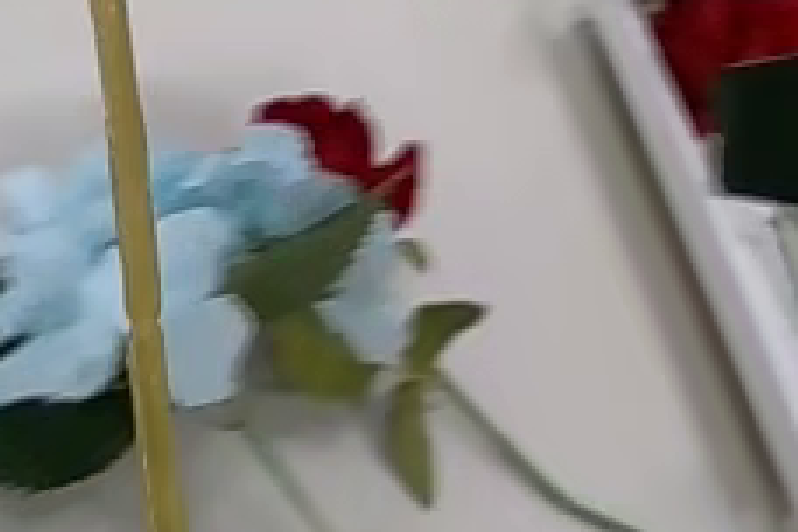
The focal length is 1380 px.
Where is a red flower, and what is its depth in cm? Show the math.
Location: (341, 141)
Opposite edges: (289, 99), (418, 190)
Size in pixels = sqrt((418 - 289)^2 + (190 - 99)^2) = 158 px
Actual size: about 6.6 cm
Distance from the camera = focal length * actual size / size in pixels = 1380 * 6.6 / 158 = 57.6 cm
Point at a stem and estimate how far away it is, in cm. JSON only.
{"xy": [267, 453], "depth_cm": 57.3}
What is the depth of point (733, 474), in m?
0.744
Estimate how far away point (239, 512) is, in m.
0.555
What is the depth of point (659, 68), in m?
0.754
